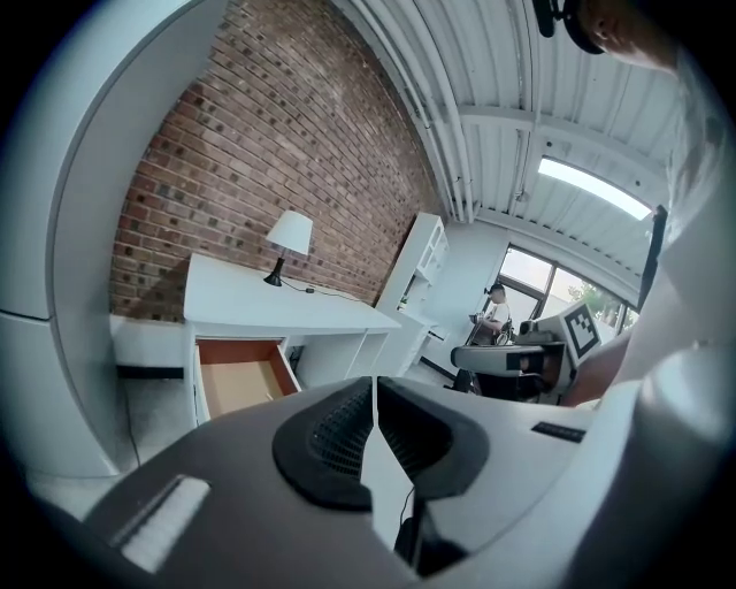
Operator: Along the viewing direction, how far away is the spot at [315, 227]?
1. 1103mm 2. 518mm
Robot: 1. 1103mm
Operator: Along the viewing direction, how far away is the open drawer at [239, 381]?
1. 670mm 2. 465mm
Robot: 2. 465mm
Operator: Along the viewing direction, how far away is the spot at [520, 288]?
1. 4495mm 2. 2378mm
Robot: 2. 2378mm
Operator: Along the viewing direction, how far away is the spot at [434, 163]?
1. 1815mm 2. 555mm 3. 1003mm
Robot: 1. 1815mm
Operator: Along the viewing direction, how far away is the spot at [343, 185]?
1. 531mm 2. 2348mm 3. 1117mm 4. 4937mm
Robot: 3. 1117mm
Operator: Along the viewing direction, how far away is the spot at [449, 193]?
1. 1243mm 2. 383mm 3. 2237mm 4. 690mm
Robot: 3. 2237mm
